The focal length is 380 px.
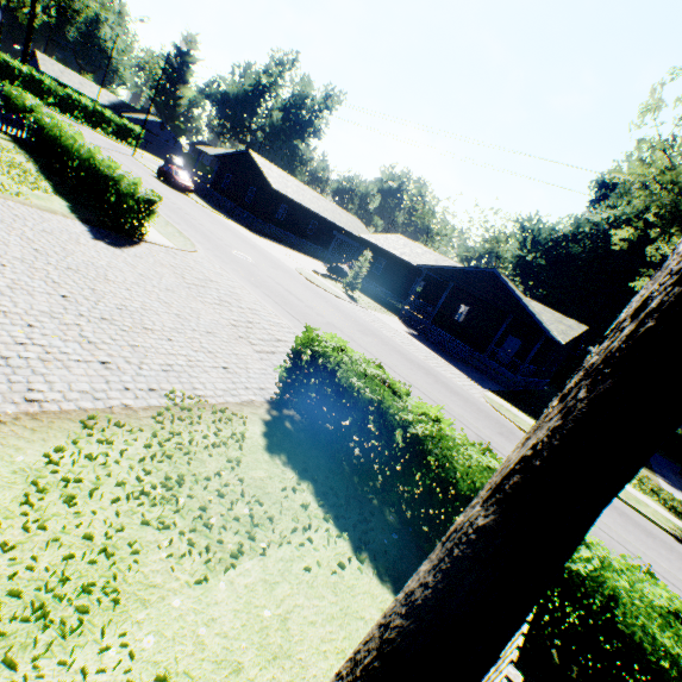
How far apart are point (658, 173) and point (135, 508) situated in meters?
26.5

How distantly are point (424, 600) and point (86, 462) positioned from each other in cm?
421

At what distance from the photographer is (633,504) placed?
1503cm

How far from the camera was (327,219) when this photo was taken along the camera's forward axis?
4408cm

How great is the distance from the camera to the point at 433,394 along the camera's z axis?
50.4ft

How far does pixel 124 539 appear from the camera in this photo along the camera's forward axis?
4.04 meters

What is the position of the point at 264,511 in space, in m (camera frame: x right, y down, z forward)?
(-1.05, 2.34, 5.29)

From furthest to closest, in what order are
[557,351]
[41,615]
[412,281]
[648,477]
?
[412,281] → [557,351] → [648,477] → [41,615]

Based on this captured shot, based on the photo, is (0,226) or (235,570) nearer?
(235,570)

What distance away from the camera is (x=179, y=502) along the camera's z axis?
4710 millimetres

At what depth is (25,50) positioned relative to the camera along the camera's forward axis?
173 feet

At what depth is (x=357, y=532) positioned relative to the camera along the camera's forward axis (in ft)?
19.3

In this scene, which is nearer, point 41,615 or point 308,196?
point 41,615

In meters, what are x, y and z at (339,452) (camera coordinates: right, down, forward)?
(-0.02, 2.06, 7.05)

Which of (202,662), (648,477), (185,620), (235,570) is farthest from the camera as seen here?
(648,477)

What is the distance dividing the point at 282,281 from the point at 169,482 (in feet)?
55.4

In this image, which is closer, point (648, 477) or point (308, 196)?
point (648, 477)

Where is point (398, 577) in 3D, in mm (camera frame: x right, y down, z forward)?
(818, 3376, 5461)

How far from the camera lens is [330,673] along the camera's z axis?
3.85 m

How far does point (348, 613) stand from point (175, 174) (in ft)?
130

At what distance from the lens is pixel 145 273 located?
1157cm

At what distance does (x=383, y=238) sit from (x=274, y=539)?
38.1m

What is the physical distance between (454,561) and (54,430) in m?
4.96
